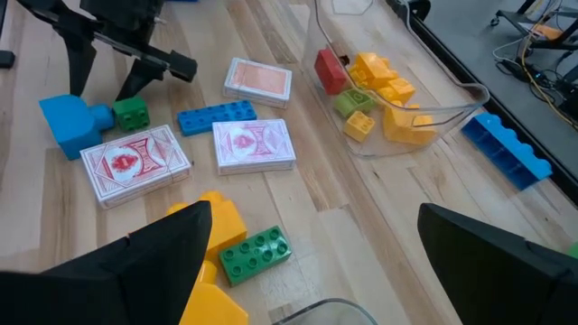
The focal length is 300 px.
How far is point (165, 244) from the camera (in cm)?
7.5
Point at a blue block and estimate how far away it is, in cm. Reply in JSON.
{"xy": [526, 170], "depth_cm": 42.2}
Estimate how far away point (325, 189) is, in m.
0.361
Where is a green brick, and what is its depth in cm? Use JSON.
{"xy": [264, 249], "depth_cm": 28.2}
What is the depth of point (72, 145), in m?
0.298
